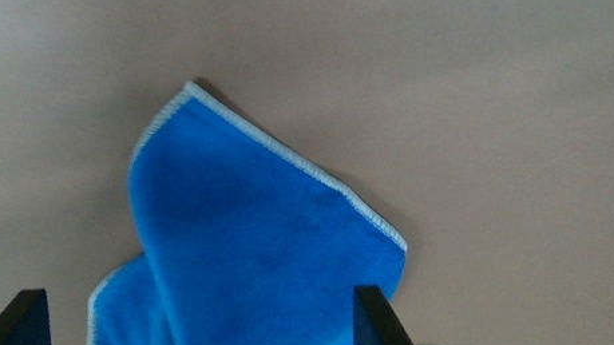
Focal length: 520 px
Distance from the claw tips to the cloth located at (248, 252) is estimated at 10 cm.
